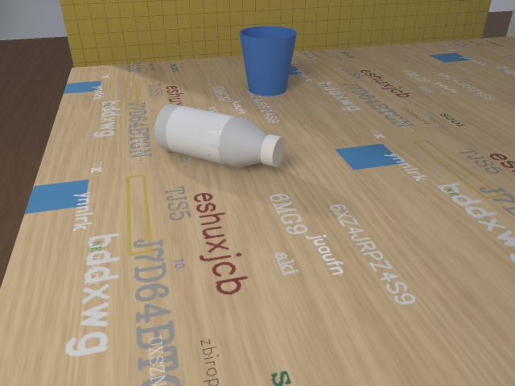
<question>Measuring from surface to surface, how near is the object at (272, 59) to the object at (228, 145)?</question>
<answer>17cm.</answer>
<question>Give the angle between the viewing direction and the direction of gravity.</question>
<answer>58°.</answer>
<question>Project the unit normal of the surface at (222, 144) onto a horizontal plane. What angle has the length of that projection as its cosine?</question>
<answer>17°.</answer>
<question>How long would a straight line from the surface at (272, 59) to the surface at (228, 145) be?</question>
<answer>23cm.</answer>
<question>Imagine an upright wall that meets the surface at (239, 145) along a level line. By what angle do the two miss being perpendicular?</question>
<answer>71°.</answer>
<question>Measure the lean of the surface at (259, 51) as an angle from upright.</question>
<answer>8°.</answer>
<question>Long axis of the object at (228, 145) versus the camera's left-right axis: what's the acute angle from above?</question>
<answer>28°.</answer>
